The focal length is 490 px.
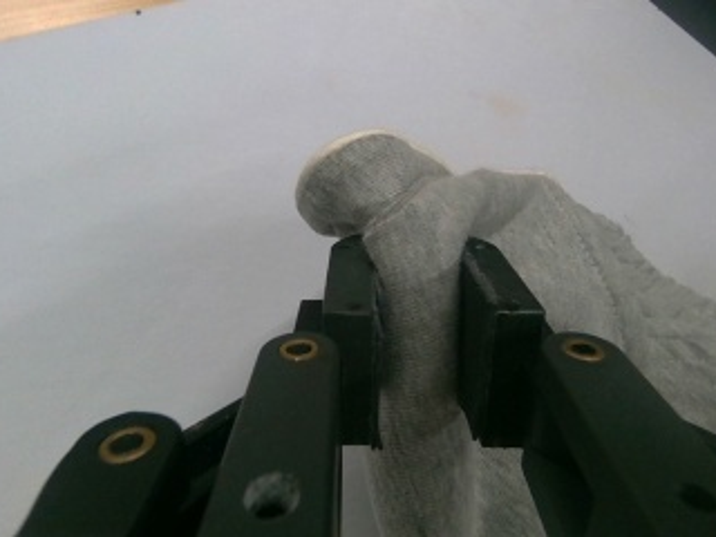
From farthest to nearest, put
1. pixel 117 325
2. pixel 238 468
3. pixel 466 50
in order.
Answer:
pixel 466 50 > pixel 117 325 > pixel 238 468

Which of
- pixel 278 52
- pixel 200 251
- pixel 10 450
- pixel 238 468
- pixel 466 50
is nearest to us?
pixel 238 468

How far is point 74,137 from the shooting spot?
201 mm

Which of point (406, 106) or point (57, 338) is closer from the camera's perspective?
point (57, 338)

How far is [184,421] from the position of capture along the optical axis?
16.2cm

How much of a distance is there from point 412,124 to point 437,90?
1.39 inches

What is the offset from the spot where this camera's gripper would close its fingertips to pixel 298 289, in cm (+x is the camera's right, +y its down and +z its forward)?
(-3.4, 0.7, 8.4)

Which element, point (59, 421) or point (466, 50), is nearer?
point (59, 421)

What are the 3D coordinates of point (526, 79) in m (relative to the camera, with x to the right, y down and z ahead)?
(0.107, -0.120, 0.306)

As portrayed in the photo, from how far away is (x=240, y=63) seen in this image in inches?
9.66

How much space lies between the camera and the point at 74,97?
21.0cm

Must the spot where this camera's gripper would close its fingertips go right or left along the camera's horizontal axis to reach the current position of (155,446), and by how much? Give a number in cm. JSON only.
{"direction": "left", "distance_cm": 3.5}

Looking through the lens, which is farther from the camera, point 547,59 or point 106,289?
point 547,59

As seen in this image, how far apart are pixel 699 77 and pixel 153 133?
0.394 metres

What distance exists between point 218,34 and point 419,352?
230 millimetres

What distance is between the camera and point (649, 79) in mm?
348

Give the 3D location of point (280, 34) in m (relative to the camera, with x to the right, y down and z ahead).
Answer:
(-0.042, -0.128, 0.264)

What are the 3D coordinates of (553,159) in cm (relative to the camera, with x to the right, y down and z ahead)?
(11.2, -6.2, 27.7)

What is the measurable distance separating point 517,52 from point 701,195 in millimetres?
147

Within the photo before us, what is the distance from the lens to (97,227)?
185 millimetres

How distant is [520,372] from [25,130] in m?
0.212

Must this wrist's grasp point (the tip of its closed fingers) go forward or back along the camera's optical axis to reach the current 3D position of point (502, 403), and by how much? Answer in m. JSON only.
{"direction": "back", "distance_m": 0.032}

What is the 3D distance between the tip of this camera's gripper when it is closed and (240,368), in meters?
0.089

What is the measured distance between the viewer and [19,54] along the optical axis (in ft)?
0.695

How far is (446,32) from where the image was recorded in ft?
1.006

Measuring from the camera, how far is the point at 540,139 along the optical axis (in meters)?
0.281

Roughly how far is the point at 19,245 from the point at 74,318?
0.118 feet
